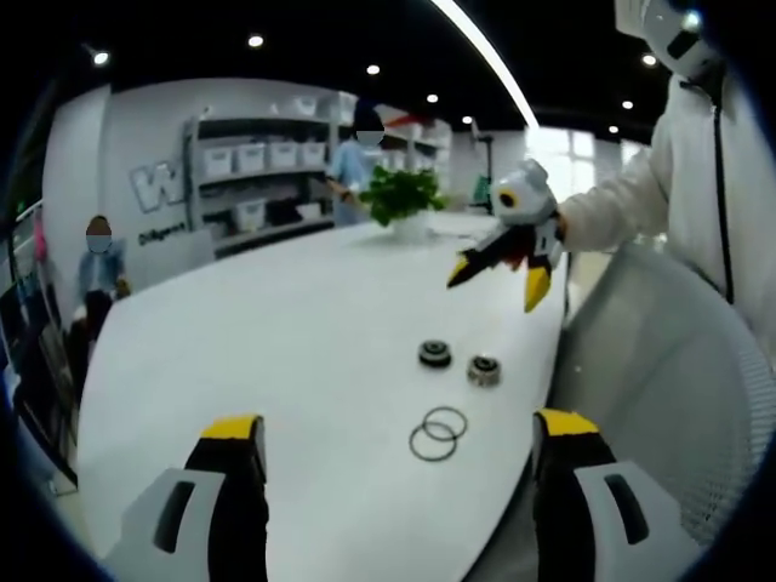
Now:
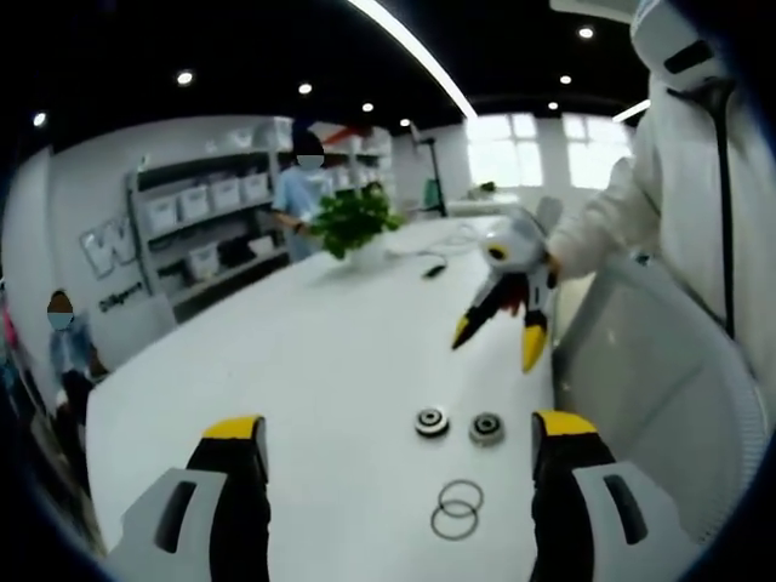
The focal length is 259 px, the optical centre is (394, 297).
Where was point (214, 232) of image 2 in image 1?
[265, 189]
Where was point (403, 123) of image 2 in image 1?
[465, 120]
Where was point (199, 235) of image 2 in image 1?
[250, 190]
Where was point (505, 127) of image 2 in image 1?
[564, 143]
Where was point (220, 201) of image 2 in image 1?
[276, 161]
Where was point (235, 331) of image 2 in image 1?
[272, 269]
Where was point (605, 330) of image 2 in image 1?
[613, 309]
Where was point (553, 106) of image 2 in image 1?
[613, 129]
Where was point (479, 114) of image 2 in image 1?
[541, 125]
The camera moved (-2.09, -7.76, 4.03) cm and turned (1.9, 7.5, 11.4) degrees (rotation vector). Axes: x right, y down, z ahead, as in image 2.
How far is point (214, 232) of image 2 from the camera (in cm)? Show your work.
Same point in image 1: (265, 189)
Lens distortion: too large to triangulate
Estimated depth ≈ 219.8 cm
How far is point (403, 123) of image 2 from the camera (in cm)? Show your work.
Same point in image 1: (465, 120)
Lens distortion: too large to triangulate
Estimated depth ≈ 454.1 cm
